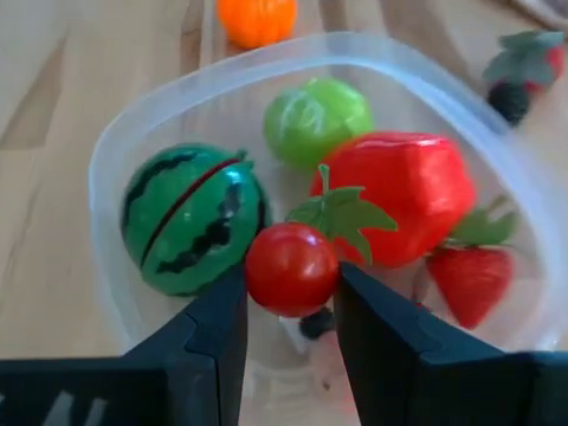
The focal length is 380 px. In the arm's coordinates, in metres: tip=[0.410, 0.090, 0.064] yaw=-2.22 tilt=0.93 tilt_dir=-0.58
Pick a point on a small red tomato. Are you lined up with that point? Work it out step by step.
Small red tomato: pixel (291, 266)
Going straight down, the gripper lands at: (296, 280)
Error right in the image ≈ -0.001 m
Error up in the image ≈ -0.003 m
Image right, in the arm's axes = (cos(yaw), sin(yaw)) = (cos(-2.22), sin(-2.22)) = (-0.605, -0.797)
Image up, in the arm's axes = (-sin(yaw), cos(yaw)) = (0.797, -0.605)
Move = error right * image right + error up * image up = -0.001 * (-0.605, -0.797) + (-0.003) * (0.797, -0.605) = (-0.002, 0.003) m
Goal = tip + move = (0.410, 0.090) + (-0.002, 0.003) = (0.408, 0.093) m
Distance to move = sqrt((-0.002)^2 + 0.003^2) = 0.004 m
Lined up (within 0.02 m)? 0.004 < 0.02, so yes
